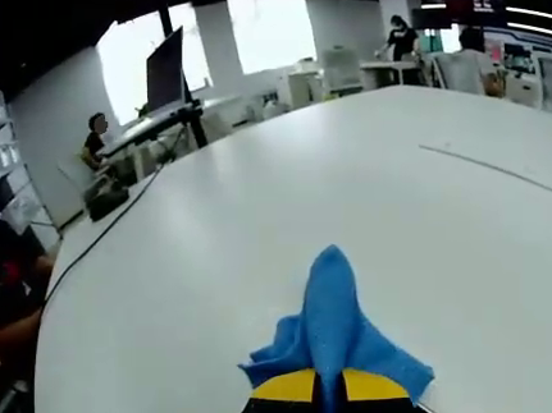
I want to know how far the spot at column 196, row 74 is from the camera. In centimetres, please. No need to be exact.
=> Maybe 434 centimetres.
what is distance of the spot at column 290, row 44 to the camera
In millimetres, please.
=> Close to 4680 millimetres.
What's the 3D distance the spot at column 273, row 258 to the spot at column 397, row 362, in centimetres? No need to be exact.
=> They're about 13 centimetres apart.
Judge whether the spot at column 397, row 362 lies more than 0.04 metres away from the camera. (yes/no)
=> Yes.
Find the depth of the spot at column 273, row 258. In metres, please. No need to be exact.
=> Its depth is about 0.21 metres.
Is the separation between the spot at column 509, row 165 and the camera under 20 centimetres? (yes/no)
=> No.
